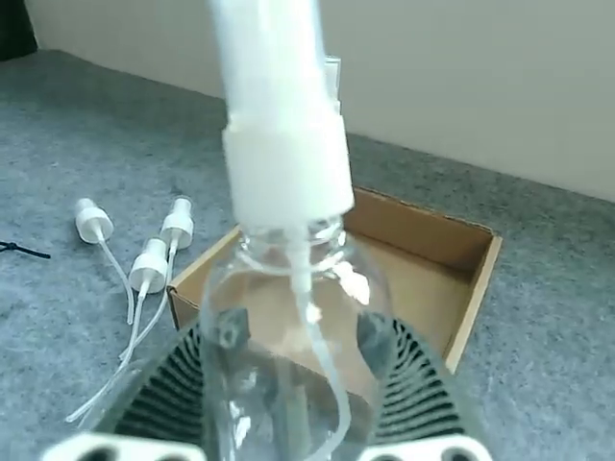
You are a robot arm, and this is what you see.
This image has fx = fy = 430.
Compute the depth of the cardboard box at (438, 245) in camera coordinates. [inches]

The camera is 12.5 inches from the cardboard box at (438, 245).

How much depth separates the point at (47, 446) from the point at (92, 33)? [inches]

The point at (92, 33) is 15.2 inches farther back.

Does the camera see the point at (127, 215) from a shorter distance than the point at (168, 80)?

Yes

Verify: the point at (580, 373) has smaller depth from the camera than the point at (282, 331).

No

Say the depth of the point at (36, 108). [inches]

19.6 inches from the camera.

